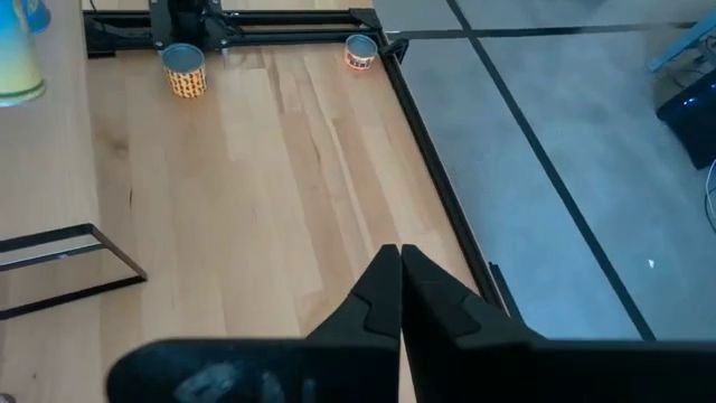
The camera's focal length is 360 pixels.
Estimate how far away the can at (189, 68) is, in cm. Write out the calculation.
Real size ≈ 6.0 cm
Edge pixels: (167, 75), (204, 64)
Size in the image = √((204 - 167)² + (75 - 64)²) = 39 px
Distance from the camera = focal length · real size / size in the image = 360 · 6.0 / 39 = 55.4 cm
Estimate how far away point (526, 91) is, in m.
2.183
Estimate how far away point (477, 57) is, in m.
2.213
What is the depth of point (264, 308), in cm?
49.9
